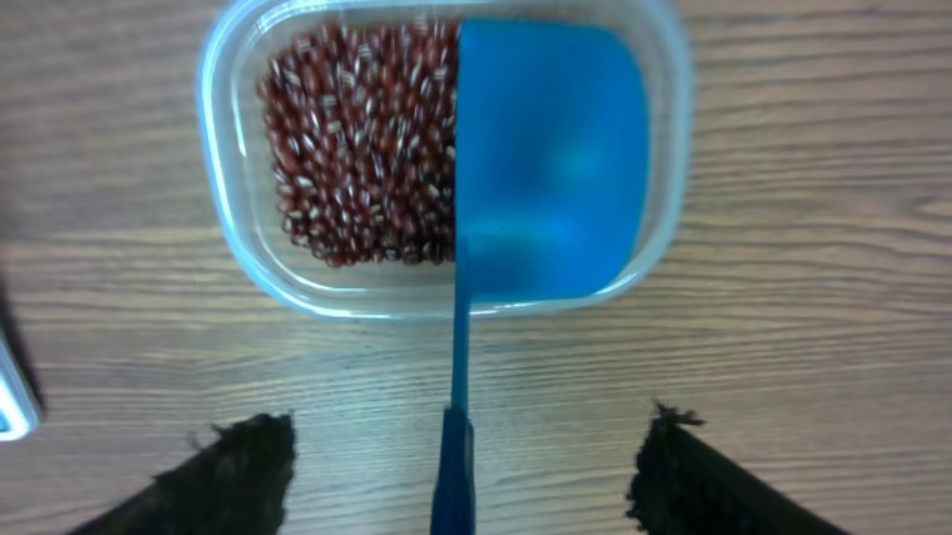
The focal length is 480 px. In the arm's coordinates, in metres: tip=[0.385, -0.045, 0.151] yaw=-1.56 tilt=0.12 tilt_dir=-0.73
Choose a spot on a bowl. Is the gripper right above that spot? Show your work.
Bowl: at (388, 290)
Spot straight below the gripper: (451, 259)
Offset right in the image ≈ -0.025 m
Offset up in the image ≈ -0.007 m
Image right, in the arm's axes = (cos(yaw), sin(yaw)) = (cos(-1.56), sin(-1.56)) = (0.011, -1.000)
Image up, in the arm's axes = (-sin(yaw), cos(yaw)) = (1.000, 0.011)
Move = offset right × image right + offset up × image up = -0.025 × (0.011, -1.000) + (-0.007) × (1.000, 0.011) = (-0.007, 0.025) m
Target = tip + move = (0.385, -0.045) + (-0.007, 0.025) = (0.378, -0.020) m
Distance to move = √((-0.007)² + 0.025²) = 0.026 m
Lined up (within 0.02 m)? 0.026 ≥ 0.02, so no
